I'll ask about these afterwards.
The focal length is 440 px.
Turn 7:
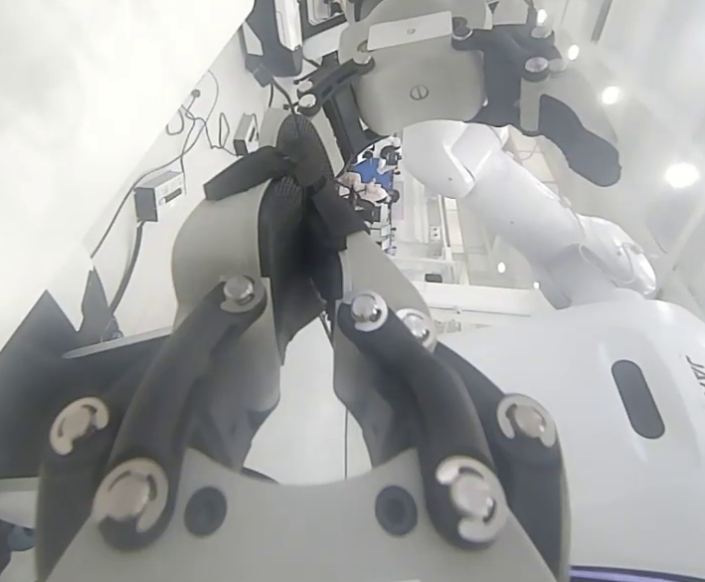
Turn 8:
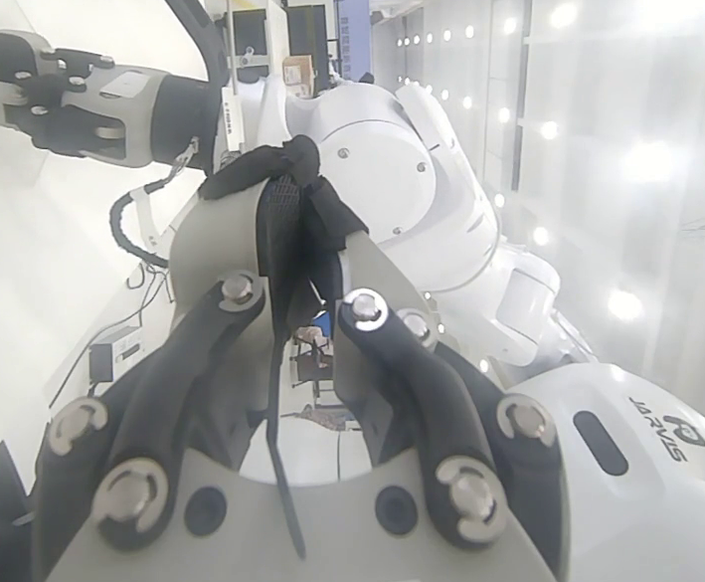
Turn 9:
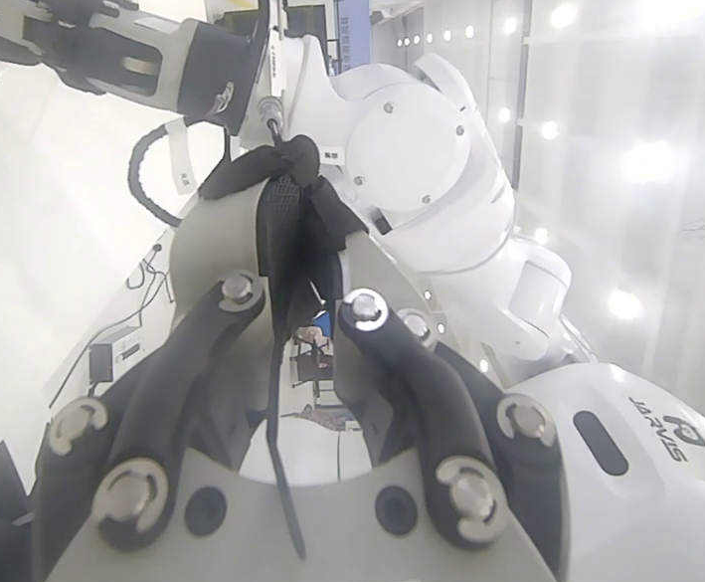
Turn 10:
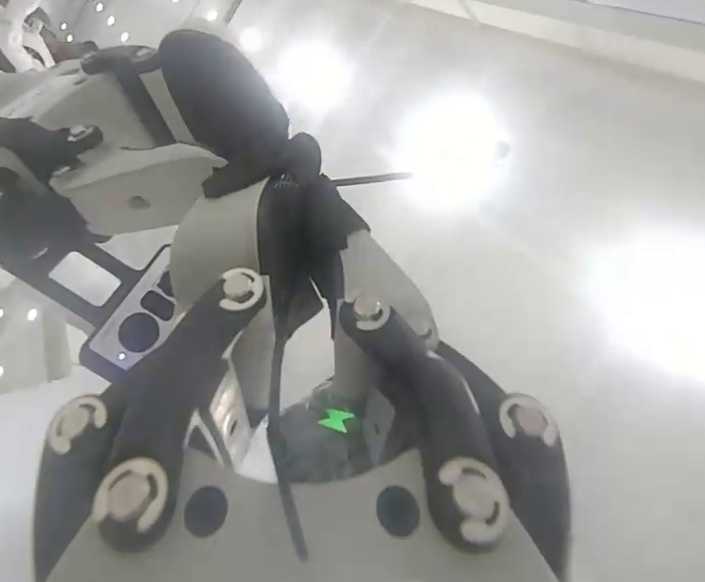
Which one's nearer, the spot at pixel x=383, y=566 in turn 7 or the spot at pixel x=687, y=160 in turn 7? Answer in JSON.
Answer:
{"result": "spot at pixel x=383, y=566 in turn 7"}
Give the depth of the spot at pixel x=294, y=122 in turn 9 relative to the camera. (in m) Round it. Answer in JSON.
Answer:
{"result_m": 0.2}
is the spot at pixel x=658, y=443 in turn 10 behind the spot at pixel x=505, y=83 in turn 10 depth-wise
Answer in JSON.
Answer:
{"result": false}
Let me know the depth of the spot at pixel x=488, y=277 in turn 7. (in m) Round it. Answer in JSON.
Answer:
{"result_m": 5.2}
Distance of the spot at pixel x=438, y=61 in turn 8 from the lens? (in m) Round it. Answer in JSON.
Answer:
{"result_m": 6.4}
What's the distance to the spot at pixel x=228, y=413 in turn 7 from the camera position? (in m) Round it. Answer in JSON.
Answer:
{"result_m": 0.1}
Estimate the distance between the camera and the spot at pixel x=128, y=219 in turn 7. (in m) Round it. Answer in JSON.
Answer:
{"result_m": 1.5}
